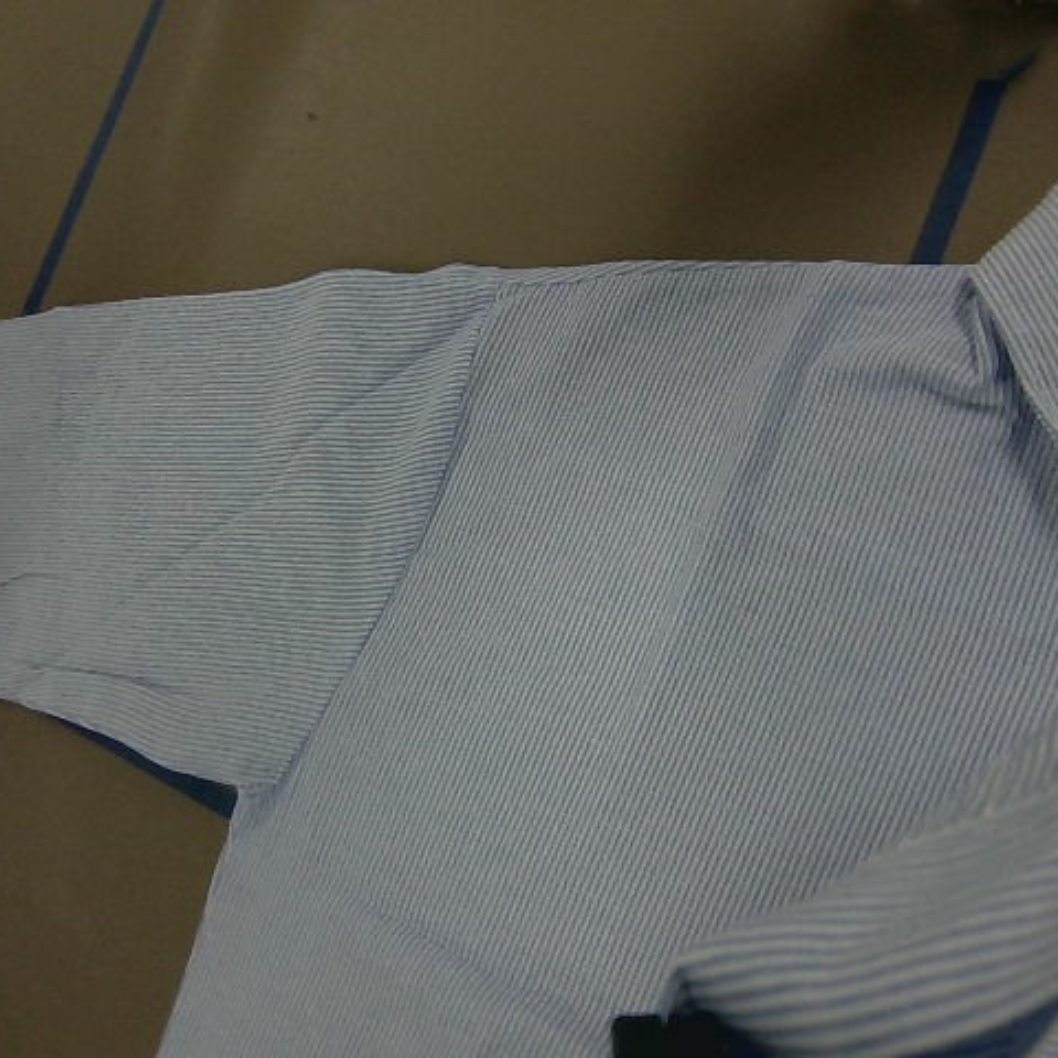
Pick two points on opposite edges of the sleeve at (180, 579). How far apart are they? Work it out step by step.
Real size: about 20.4 cm
Endpoints: (180, 298), (180, 770)
Size in the image = 770 - 298 = 472 px
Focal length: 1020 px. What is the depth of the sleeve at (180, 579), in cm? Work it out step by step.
Depth = focal length * real size / size in the image = 1020 * 20.4 / 472 = 44.1 cm
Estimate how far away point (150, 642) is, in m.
0.422
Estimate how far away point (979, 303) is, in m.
0.326
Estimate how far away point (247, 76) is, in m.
0.464
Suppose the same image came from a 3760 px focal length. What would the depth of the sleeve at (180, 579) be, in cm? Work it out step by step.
Depth = focal length * real size / size in the image = 3760 * 20.4 / 472 = 162.5 cm
